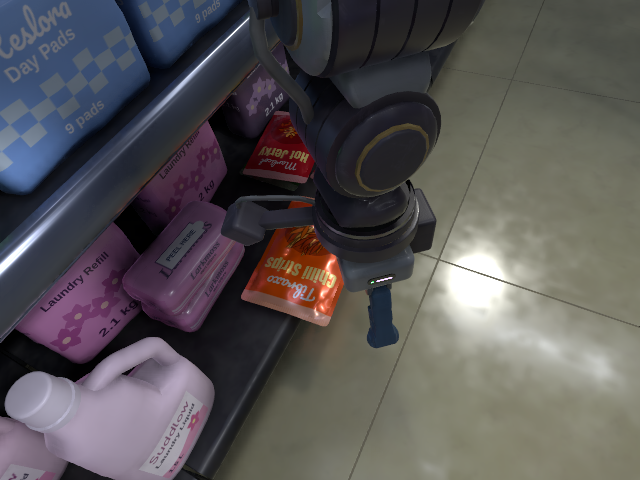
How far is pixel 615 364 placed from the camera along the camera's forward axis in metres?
0.667

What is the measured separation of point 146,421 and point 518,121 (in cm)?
98.3

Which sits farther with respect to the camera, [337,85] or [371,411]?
[371,411]

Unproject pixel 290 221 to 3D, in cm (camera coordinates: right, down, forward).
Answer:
(-2.0, -1.2, 28.1)

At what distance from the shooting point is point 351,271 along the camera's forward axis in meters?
0.268

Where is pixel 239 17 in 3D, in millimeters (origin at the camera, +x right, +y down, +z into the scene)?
(-73, -202, 383)

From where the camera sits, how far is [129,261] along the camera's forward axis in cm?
62.4

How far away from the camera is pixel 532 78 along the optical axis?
1.090m

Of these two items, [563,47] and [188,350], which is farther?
[563,47]

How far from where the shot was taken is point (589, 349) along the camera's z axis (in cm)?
68.4

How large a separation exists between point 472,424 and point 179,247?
20.08 inches

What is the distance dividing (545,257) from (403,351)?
12.94 inches

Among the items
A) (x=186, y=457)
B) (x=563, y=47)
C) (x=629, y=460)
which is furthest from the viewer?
(x=563, y=47)

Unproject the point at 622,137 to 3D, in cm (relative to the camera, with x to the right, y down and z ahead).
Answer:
(67.4, -22.8, 94.0)

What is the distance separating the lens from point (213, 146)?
2.553ft

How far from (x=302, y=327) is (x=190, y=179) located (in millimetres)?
327

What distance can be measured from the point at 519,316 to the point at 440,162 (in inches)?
15.31

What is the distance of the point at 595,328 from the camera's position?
703 millimetres

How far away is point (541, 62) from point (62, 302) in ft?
4.010

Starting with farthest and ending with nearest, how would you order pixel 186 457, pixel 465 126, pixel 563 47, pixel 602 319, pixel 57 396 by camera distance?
pixel 563 47, pixel 465 126, pixel 602 319, pixel 186 457, pixel 57 396

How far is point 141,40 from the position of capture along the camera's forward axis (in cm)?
32.2

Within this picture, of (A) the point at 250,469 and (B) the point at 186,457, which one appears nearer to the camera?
(B) the point at 186,457

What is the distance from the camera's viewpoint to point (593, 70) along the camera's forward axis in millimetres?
1083
